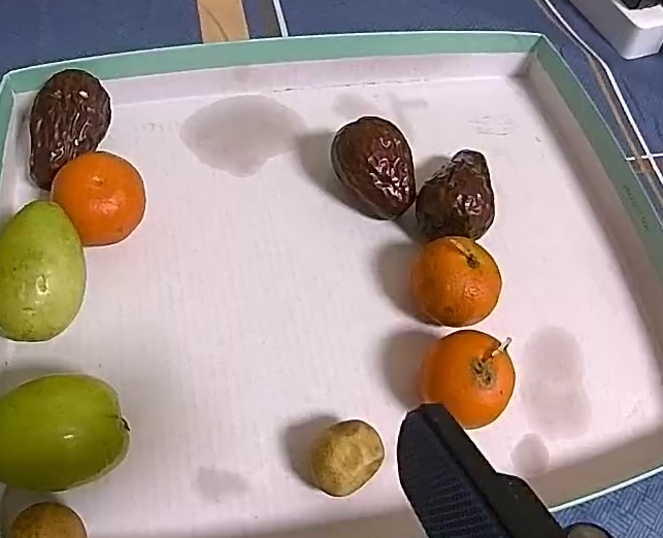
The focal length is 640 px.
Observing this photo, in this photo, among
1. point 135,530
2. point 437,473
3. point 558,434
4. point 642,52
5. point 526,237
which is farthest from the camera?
point 642,52

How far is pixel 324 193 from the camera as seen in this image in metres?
0.283

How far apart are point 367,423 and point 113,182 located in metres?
0.134

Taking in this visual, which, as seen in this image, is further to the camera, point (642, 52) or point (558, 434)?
point (642, 52)

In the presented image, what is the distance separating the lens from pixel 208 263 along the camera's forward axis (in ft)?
0.834

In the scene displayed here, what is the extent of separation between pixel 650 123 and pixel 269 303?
10.47 inches

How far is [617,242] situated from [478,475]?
240 mm

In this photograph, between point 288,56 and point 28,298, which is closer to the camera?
point 28,298

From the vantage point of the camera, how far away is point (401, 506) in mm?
217

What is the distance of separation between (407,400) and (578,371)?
0.080m

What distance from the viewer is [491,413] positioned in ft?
0.712

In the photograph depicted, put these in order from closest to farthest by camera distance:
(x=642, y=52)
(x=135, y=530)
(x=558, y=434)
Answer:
(x=135, y=530), (x=558, y=434), (x=642, y=52)

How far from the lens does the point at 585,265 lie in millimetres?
285

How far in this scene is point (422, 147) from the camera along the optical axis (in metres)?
0.306

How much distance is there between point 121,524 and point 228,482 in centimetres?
4.0

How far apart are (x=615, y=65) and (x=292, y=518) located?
342 millimetres

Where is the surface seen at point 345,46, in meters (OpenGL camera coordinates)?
(0.011, 0.110, -0.306)

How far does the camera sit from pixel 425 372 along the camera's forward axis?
0.228 m

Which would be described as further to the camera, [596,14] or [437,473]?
[596,14]

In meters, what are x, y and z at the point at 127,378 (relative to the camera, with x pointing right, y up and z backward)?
(-0.074, -0.041, -0.223)

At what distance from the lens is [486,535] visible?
0.275 ft

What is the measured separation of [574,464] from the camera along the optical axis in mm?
235

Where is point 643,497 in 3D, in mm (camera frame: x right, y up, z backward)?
(137, -94, -232)
